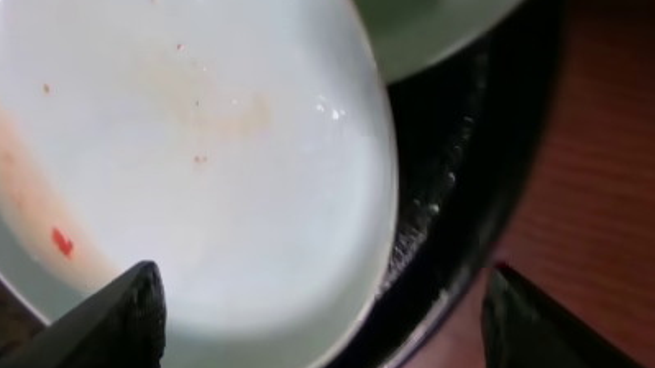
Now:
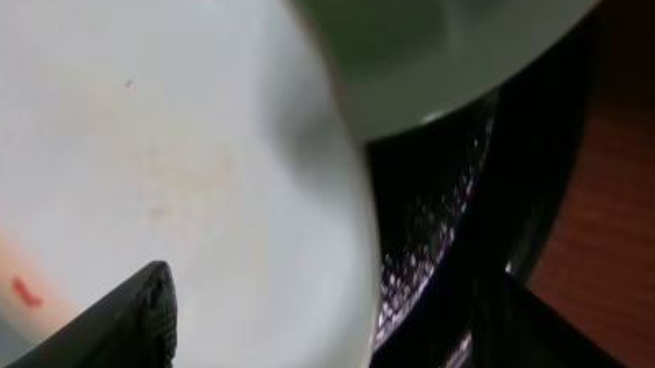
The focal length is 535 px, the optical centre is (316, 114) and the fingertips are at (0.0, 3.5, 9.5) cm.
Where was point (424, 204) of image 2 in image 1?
[424, 152]
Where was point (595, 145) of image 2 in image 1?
[568, 95]
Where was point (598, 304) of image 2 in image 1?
[576, 236]
